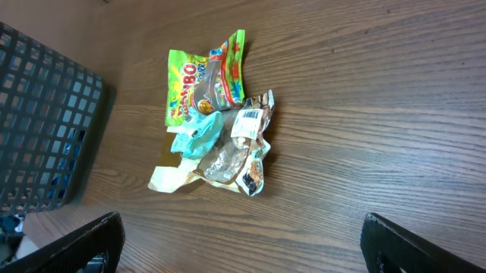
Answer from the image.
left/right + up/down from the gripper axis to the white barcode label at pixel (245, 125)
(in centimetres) Right by 0.5 cm, then down by 6.2 cm.
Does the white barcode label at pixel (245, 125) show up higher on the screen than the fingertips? Yes.
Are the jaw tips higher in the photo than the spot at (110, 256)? Yes.
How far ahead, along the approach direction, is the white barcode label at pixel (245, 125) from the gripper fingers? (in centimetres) 25.4 cm.
